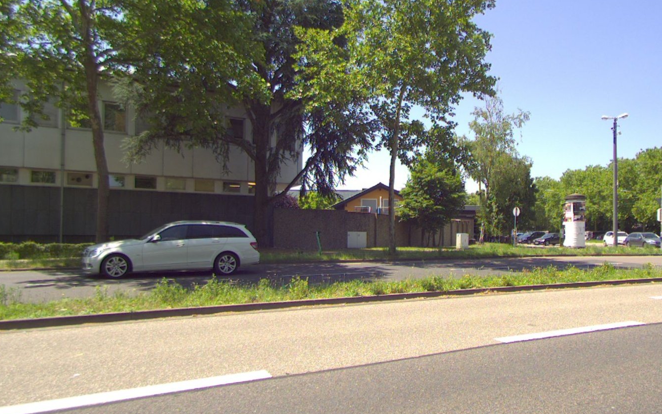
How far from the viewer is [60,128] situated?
2436 centimetres

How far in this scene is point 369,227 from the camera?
34.2 meters

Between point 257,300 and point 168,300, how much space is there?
144cm

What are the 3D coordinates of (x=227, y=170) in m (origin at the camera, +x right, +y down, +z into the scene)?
(-5.72, -1.92, 27.72)

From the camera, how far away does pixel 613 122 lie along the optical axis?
130 ft

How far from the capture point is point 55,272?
13079 millimetres

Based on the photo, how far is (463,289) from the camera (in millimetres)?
10375

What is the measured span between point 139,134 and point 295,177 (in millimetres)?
9534

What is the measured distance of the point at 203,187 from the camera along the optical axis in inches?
1091

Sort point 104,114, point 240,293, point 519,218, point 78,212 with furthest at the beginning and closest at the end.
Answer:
point 519,218
point 104,114
point 78,212
point 240,293

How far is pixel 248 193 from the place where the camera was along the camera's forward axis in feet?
94.3

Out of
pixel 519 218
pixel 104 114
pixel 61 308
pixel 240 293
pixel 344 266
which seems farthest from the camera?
pixel 519 218

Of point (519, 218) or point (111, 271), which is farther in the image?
point (519, 218)

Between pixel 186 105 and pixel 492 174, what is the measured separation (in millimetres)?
31795

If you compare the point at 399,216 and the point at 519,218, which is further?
the point at 519,218

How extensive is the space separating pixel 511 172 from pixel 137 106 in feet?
108

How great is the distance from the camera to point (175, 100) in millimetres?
17266

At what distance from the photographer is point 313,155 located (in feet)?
83.2

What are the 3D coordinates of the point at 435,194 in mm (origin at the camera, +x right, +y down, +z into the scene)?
(8103, -907, 37283)

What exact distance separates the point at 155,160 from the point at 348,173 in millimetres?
10061

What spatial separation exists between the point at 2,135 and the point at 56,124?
7.15 feet

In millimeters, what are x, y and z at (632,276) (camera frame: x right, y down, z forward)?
(8278, 1829, 12843)

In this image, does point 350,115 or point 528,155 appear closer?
point 350,115
